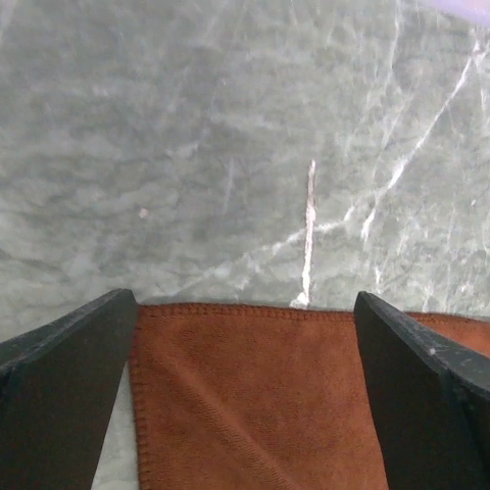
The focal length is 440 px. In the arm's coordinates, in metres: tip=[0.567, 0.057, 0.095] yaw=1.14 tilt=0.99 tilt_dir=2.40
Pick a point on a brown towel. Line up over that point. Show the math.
Brown towel: pixel (251, 408)
Where the gripper would land: (180, 286)
Offset right in the picture ≈ 0.041 m
Offset up in the picture ≈ -0.068 m
Picture right, in the arm's axes = (cos(yaw), sin(yaw)) = (cos(1.14), sin(1.14)) = (0.418, 0.909)
Picture up, in the arm's axes = (-sin(yaw), cos(yaw)) = (-0.909, 0.418)
Move = offset right × picture right + offset up × picture up = 0.041 × (0.418, 0.909) + (-0.068) × (-0.909, 0.418) = (0.079, 0.009) m
New position = tip + move = (0.567, 0.057) + (0.079, 0.009) = (0.646, 0.066) m
Distance to move = √(0.079² + 0.009²) = 0.080 m
Already lined up (within 0.02 m)? 0.080 ≥ 0.02, so no
